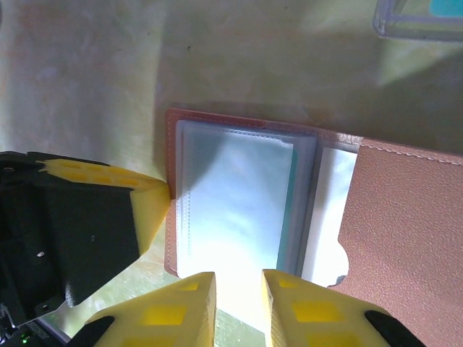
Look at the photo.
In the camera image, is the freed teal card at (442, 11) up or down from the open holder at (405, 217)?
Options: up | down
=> up
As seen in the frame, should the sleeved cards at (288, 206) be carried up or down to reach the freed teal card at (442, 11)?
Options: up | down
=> up
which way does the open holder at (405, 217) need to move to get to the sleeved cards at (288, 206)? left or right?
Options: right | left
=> left
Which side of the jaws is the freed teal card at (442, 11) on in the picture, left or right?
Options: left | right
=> right
